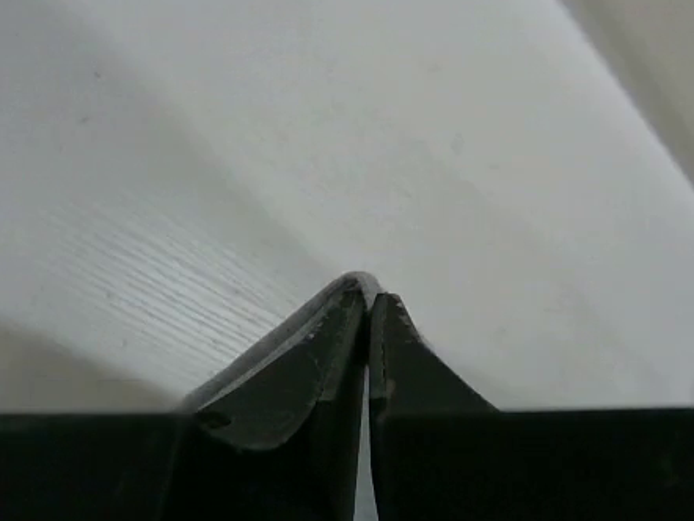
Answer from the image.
Ranking the spot at (559, 270) and the spot at (671, 305) by depth, the farther comes out as the spot at (671, 305).
Of the two, the spot at (248, 120) and the spot at (515, 432), the farther is the spot at (248, 120).
Relative to the camera, the spot at (470, 165) sits at a depth of 46.5 centimeters.
The image puts the spot at (523, 69) at a depth of 51.3 centimeters.
